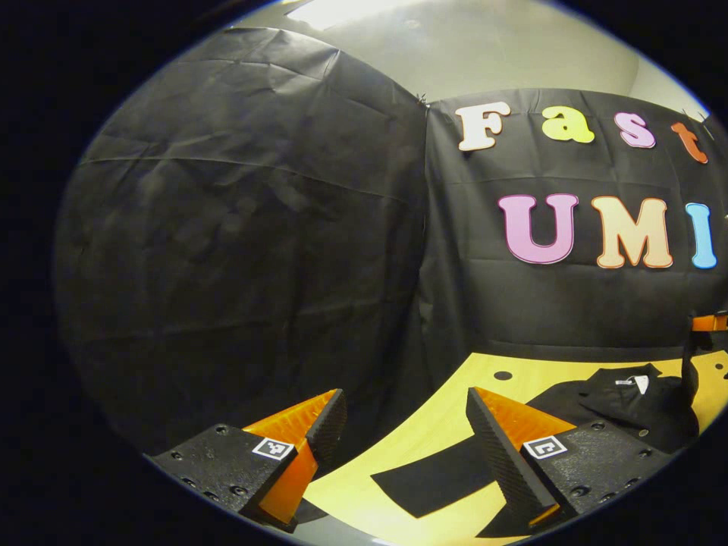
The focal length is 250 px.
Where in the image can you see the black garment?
(629,409)

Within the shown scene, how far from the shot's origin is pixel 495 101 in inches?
28.62

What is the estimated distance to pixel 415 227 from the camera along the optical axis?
3.013 ft

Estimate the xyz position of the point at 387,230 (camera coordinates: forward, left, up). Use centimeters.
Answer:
(79.4, -7.5, 16.4)

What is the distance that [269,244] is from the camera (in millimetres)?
516

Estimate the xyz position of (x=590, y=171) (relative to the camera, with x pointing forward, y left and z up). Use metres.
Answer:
(0.492, -0.784, 0.433)

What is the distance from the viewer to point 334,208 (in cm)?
64.1

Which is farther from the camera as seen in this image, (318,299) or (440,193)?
(440,193)

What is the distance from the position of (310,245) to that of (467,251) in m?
0.619

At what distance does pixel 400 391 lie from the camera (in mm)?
840

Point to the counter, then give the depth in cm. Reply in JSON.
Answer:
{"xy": [447, 425], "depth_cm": 36.6}

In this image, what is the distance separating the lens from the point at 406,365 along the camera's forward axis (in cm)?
86.6

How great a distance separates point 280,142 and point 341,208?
0.916 feet

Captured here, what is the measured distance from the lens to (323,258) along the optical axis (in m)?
0.623

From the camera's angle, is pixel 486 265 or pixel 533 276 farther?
pixel 486 265

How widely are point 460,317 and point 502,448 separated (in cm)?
91.2

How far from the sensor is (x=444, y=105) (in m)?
0.930

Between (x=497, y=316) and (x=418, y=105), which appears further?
(x=418, y=105)

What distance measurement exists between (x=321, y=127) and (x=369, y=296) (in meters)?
0.606
